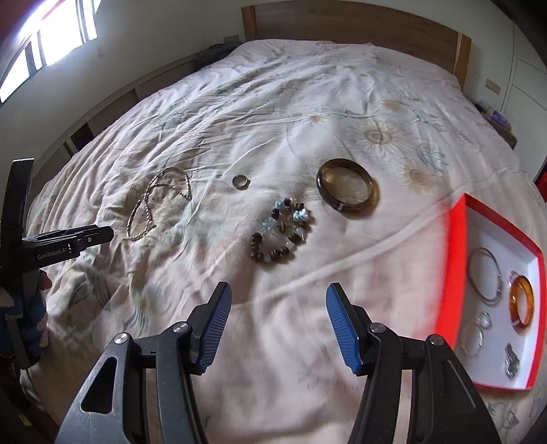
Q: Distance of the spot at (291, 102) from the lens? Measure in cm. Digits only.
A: 40.0
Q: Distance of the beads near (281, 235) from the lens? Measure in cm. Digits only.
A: 22.2
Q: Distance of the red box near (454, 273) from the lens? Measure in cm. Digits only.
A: 14.8
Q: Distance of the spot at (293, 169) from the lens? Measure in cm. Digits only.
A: 26.3
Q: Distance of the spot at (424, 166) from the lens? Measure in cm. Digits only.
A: 25.0
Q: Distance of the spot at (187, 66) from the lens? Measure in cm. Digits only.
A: 131.1
